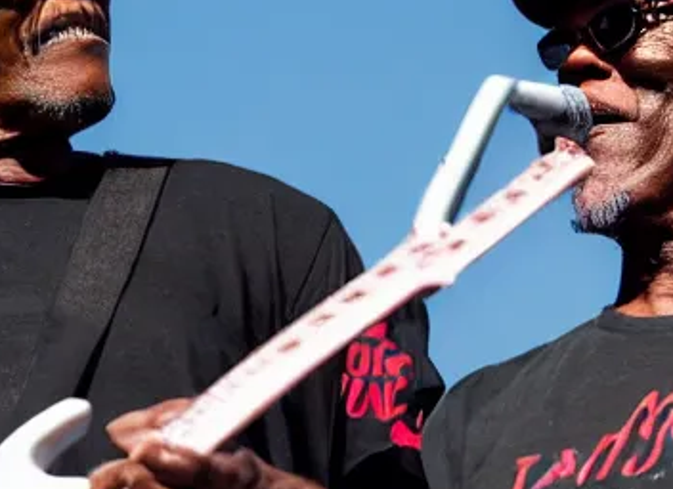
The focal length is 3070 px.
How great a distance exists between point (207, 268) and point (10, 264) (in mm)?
344

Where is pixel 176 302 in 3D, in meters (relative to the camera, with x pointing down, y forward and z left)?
(0.10, 5.13, 0.27)

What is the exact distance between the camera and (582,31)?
5.65 m

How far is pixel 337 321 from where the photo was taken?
4.40 meters

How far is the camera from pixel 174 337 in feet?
16.7

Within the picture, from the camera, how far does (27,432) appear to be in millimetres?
4829

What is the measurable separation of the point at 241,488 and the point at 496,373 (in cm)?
147

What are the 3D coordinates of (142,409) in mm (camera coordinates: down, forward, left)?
(258, 4801, 303)

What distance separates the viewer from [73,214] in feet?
17.5

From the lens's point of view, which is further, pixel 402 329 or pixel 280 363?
pixel 402 329

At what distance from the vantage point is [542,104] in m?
5.14

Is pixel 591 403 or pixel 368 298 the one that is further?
pixel 591 403

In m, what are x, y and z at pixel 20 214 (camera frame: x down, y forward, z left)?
(-0.05, 5.34, 0.55)

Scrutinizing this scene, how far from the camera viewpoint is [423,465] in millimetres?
5373

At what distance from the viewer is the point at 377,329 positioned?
201 inches

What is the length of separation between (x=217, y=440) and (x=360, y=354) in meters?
0.87

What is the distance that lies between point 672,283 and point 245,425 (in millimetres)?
1440

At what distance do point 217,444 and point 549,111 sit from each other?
3.94 ft

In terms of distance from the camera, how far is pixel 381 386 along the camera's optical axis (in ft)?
16.8

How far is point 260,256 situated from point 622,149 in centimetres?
72
